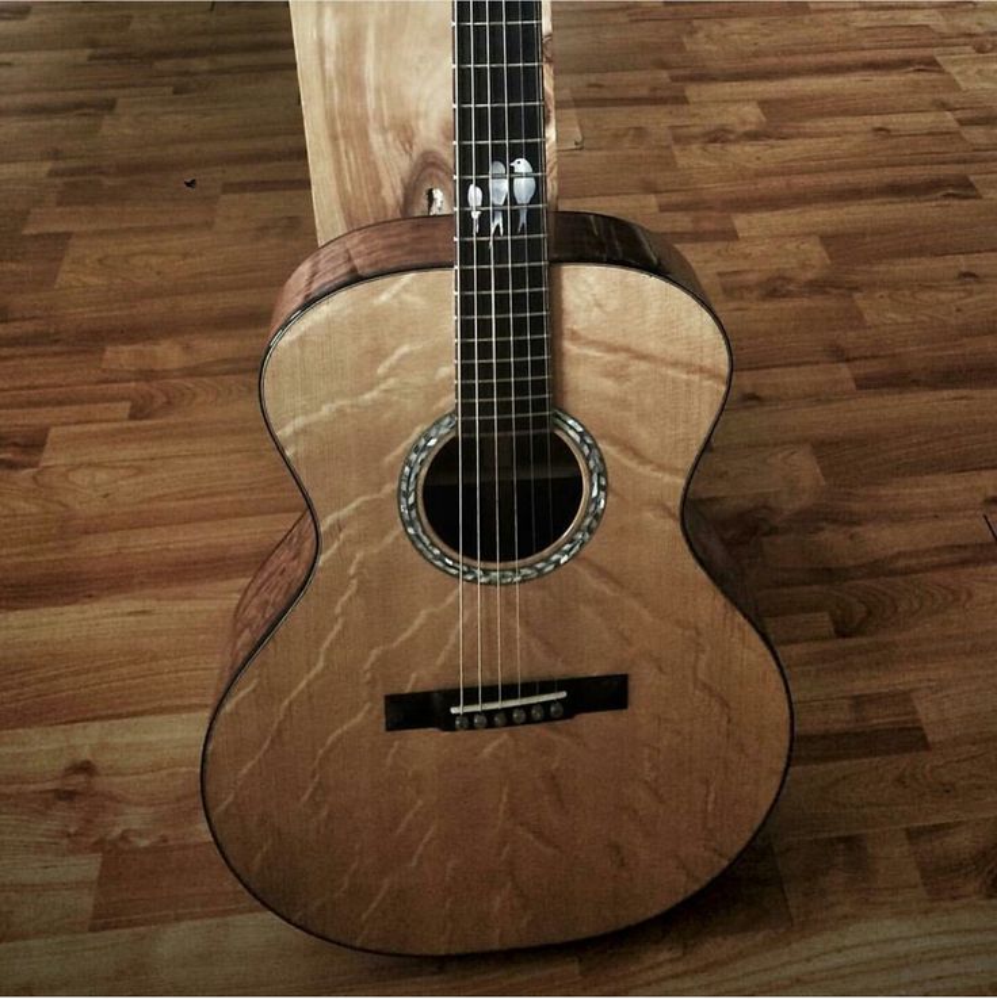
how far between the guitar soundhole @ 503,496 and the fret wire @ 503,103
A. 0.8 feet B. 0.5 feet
A

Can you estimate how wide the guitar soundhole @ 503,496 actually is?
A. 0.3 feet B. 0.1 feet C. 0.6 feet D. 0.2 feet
A

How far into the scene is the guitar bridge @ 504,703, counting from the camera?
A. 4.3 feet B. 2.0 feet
A

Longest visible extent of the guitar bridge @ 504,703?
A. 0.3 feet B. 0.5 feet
B

